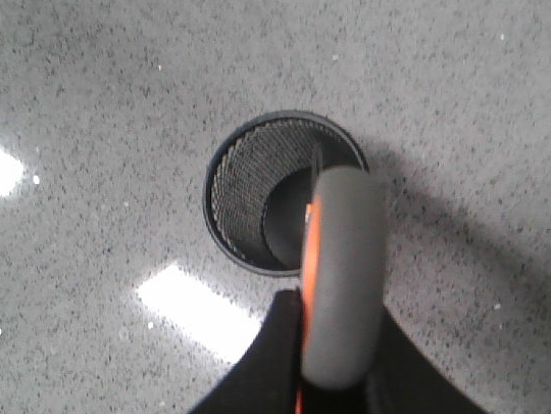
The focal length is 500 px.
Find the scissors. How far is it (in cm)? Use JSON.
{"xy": [341, 272], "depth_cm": 7.3}
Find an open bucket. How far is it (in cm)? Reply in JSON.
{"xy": [256, 195], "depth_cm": 32.8}
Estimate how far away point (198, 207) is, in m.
0.361
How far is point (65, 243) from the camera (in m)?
0.370
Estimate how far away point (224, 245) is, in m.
0.251
